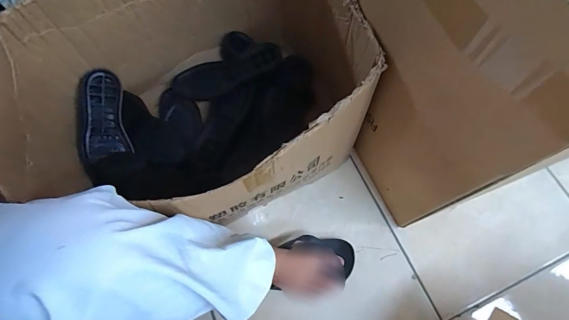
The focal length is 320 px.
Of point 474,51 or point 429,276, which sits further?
point 429,276

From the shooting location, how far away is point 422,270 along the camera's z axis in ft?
2.17

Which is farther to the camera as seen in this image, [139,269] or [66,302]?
[139,269]

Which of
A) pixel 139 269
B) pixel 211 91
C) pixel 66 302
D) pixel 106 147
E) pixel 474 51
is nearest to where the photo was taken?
pixel 66 302

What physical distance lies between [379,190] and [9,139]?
2.116 ft

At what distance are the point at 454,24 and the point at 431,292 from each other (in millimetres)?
538

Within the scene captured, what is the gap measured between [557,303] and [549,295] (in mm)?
17

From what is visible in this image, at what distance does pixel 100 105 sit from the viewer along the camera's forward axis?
0.64m

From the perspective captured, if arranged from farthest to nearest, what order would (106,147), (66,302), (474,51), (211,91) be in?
(211,91)
(106,147)
(474,51)
(66,302)

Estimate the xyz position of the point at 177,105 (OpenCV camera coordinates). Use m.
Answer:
(-0.233, -0.117, 0.696)

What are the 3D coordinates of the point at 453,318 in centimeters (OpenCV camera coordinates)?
(33.1, 31.1, 62.8)

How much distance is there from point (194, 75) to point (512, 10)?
23.71 inches

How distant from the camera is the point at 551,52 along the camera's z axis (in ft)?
0.84

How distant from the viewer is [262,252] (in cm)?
51.6

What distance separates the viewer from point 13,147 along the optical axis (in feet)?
1.48

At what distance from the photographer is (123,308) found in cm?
24.6

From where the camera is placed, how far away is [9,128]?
1.509 feet

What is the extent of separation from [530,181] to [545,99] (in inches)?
21.71

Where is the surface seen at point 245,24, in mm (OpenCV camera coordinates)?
(-89, -312, 737)

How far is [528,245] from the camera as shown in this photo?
68.3 cm

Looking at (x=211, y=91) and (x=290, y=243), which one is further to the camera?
(x=211, y=91)

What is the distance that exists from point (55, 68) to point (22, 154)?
196 mm

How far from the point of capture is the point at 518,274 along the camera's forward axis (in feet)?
2.16
